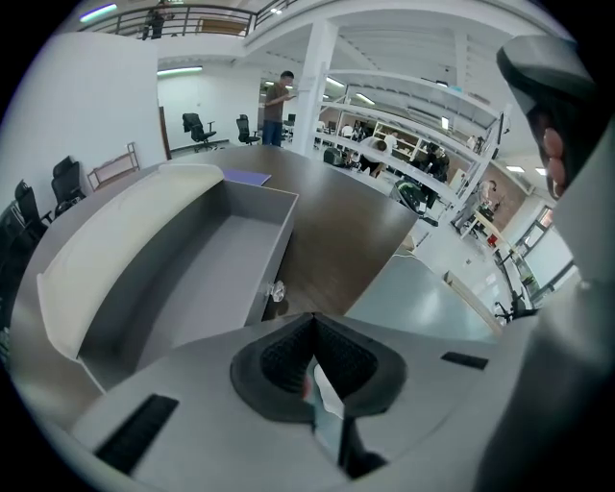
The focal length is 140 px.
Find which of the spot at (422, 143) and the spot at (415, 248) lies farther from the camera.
the spot at (422, 143)

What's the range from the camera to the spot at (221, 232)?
around 18.8 centimetres

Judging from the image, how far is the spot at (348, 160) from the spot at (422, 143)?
around 533.7 centimetres

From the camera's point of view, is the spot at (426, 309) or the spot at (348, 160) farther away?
the spot at (348, 160)

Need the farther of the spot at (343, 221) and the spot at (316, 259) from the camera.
the spot at (343, 221)

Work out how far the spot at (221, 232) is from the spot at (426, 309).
around 167.3 centimetres

